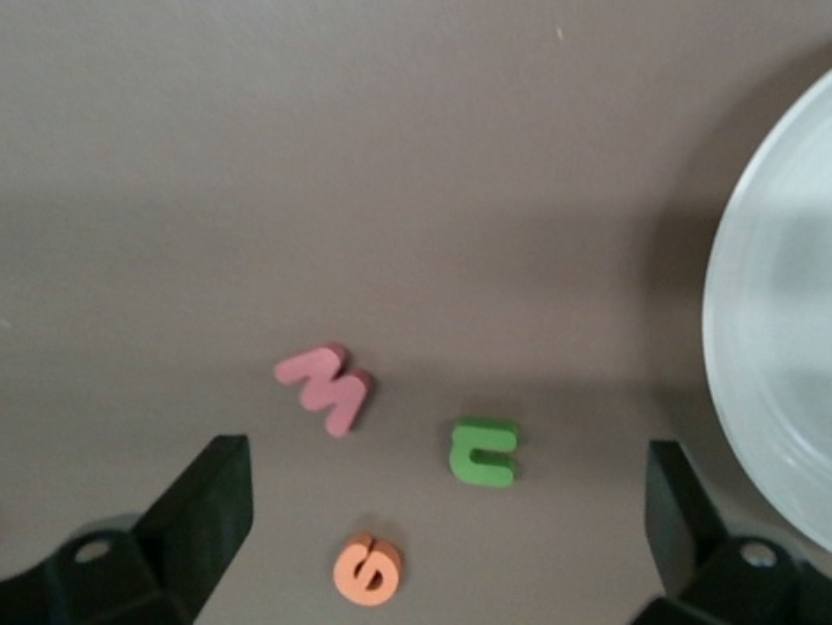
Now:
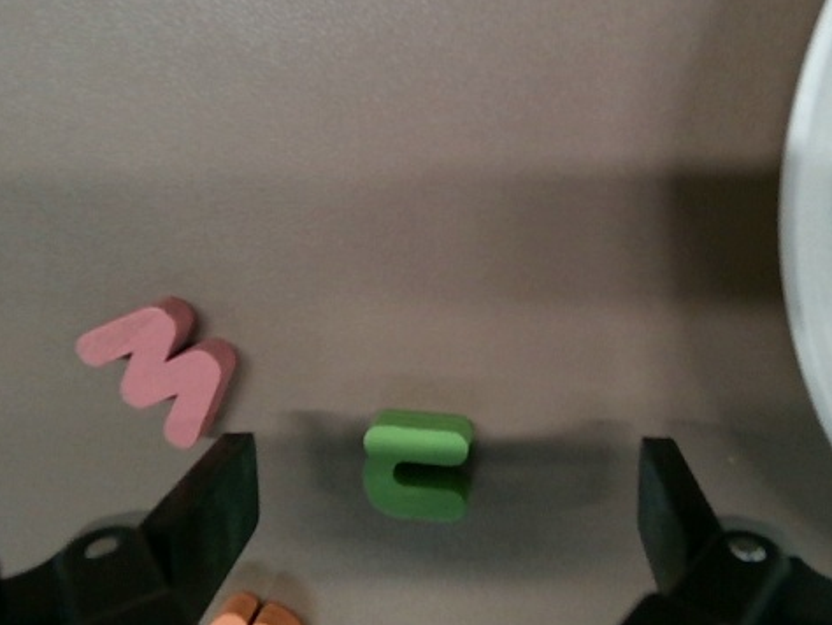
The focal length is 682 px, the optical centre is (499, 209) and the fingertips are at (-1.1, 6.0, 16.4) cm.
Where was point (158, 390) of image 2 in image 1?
[324, 400]
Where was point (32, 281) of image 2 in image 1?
[245, 329]
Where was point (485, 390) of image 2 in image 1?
[527, 403]
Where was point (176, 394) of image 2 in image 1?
[335, 402]
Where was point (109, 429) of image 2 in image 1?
[292, 425]
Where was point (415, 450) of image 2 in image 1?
[483, 440]
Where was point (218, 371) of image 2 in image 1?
[363, 388]
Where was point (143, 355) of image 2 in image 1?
[316, 377]
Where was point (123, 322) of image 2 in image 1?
[305, 356]
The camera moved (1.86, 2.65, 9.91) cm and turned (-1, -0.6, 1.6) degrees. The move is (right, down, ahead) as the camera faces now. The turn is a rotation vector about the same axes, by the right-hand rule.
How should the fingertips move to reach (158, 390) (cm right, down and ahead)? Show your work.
In image 1: (324, 400)
Lens distortion: small
Without the rotation = (324, 400) rotated by (1, 0.6, -1.6) degrees = (338, 391)
Parallax in x = 338 − 158 = 180 px
Pixels from centre = 338 − 499 = -161 px
Depth = (focal length × move right − pixels from centre × move ahead) ÷ parallax = (682 × 1.86 − (-161) × 9.91) ÷ 180 = (1268.52 − (-1595.51)) ÷ 180 = 2864.03 ÷ 180 = 15.9 cm
Right of the camera = (x − centre x) × depth ÷ focal length = (158 − 499) × 15.9 ÷ 682 = -8.0 cm
Down from the camera = (y − centre y) × depth ÷ focal length = (390 − 209) × 15.9 ÷ 682 = 4.2 cm
Offset = (right, down, depth) − fingertips = (-8.0, 4.2, 15.9) − (-1.1, 6.0, 16.4) = (-6.9, -1.8, -0.5) cm
Would the fingertips close on that exact spot? no
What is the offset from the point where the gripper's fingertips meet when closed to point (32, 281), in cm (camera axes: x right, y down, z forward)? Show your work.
In image 1: (245, 329)
Lens distortion: small
Without the rotation = (245, 329) rotated by (1, 0.6, -1.6) degrees = (257, 323)
Parallax in x = 257 − 32 = 225 px
Pixels from centre = 257 − 499 = -242 px
Depth = (focal length × move right − pixels from centre × move ahead) ÷ parallax = (682 × 1.86 − (-242) × 9.91) ÷ 225 = (1268.52 − (-2398.22)) ÷ 225 = 3666.74 ÷ 225 = 16.3 cm
Right of the camera = (x − centre x) × depth ÷ focal length = (32 − 499) × 16.3 ÷ 682 = -11.2 cm
Down from the camera = (y − centre y) × depth ÷ focal length = (281 − 209) × 16.3 ÷ 682 = 1.7 cm
Offset = (right, down, depth) − fingertips = (-11.2, 1.7, 16.3) − (-1.1, 6.0, 16.4) = (-10.1, -4.3, -0.1) cm
Would the fingertips close on that exact spot? no
